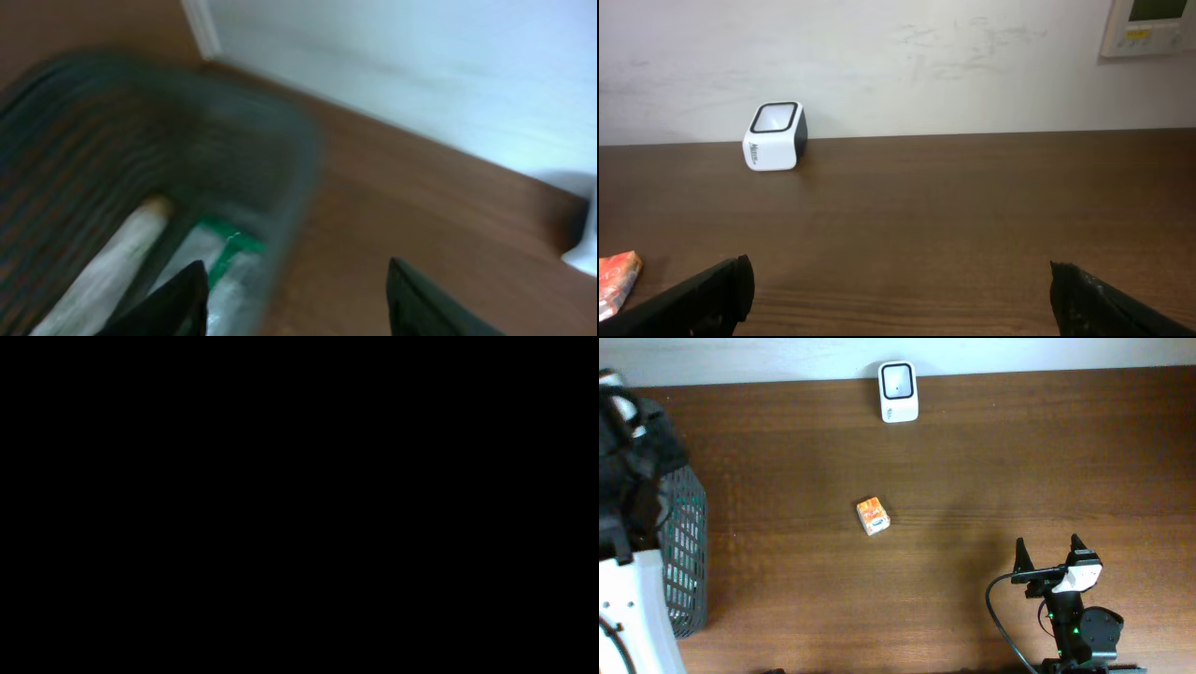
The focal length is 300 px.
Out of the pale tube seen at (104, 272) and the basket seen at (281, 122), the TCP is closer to the basket.
